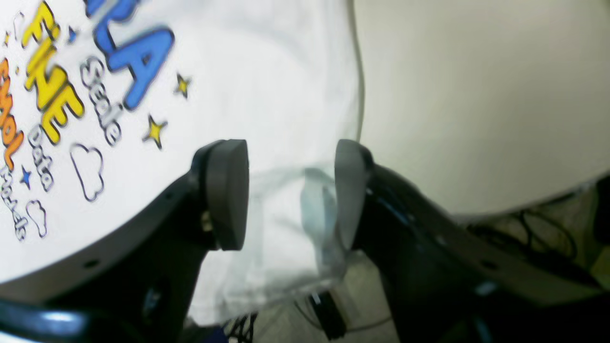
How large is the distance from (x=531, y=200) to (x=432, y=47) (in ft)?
0.327

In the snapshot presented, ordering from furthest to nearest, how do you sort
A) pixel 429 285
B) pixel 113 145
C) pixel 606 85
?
pixel 113 145 → pixel 606 85 → pixel 429 285

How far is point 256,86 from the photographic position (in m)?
0.190

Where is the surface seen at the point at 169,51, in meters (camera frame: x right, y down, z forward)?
(-0.111, -0.100, 0.215)

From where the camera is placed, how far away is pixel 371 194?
0.262 feet

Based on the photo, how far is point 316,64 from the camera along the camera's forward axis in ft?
0.570

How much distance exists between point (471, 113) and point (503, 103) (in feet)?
0.051

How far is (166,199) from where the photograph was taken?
77 millimetres

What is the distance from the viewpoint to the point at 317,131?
17.6cm

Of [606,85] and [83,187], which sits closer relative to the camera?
[606,85]

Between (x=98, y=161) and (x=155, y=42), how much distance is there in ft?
0.415

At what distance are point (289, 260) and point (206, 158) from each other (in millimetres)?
124

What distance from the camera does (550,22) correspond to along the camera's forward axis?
0.132 meters

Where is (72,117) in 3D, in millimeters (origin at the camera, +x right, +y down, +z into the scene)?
(-233, -54, 260)

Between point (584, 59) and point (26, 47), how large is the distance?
481mm

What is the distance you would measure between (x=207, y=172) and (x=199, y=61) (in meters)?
0.160

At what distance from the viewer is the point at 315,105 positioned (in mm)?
175

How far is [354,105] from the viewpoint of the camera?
0.166 metres

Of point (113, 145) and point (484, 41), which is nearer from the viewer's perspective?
point (484, 41)

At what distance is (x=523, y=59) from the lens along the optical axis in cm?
13.7

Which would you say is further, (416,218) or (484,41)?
(484,41)

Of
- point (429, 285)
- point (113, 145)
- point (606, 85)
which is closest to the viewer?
point (429, 285)

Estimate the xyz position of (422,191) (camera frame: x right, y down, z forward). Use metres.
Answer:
(0.071, 0.012, 0.155)
